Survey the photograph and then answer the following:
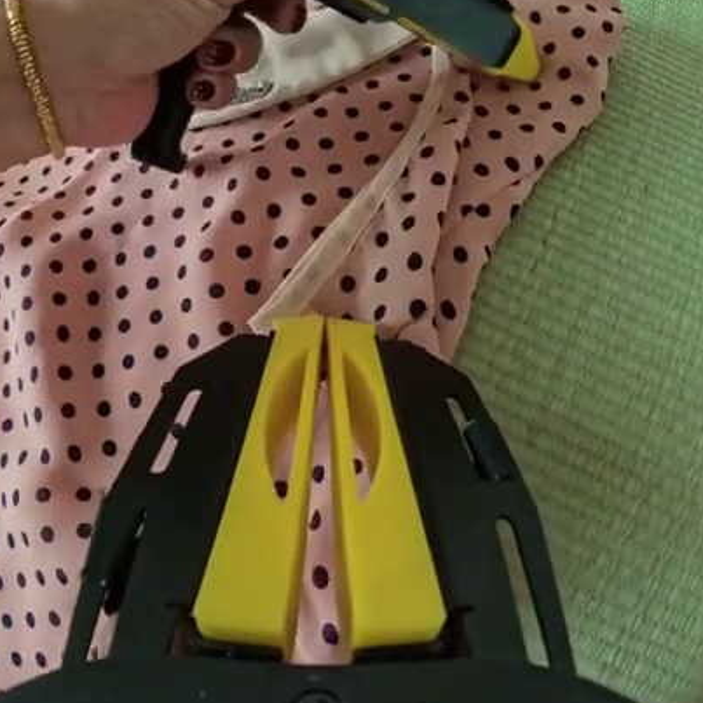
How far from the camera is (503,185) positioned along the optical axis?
0.691 feet

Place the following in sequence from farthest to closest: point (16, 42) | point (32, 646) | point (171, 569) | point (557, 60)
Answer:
1. point (557, 60)
2. point (32, 646)
3. point (16, 42)
4. point (171, 569)

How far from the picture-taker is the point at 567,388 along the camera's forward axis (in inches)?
7.66

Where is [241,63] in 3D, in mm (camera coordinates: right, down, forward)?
(-39, -106, 159)

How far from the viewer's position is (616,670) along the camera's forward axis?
6.29 inches

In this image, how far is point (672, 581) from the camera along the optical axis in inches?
6.59

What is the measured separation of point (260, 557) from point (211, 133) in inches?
9.46

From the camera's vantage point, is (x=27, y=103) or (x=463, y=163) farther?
(x=463, y=163)

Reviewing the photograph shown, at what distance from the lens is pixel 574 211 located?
0.214 m

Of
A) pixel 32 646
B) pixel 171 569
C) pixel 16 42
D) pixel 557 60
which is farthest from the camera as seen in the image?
pixel 557 60

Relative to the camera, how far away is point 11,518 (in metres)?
0.188

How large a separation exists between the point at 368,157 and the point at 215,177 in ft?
0.256

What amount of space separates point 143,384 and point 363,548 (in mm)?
169

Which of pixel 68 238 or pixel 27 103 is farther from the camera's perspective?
pixel 68 238

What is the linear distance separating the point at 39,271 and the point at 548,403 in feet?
0.817

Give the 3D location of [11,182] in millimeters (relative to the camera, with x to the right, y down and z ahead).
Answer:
(-214, -106, 251)

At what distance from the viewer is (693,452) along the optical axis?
18.0 centimetres

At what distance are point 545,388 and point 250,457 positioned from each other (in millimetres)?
151

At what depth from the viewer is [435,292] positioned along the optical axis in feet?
0.660

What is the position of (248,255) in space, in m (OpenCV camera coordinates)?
(-0.047, -0.044, 0.219)

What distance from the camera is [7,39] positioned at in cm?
11.1

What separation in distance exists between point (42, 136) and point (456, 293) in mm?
169

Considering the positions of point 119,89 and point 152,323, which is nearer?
point 119,89
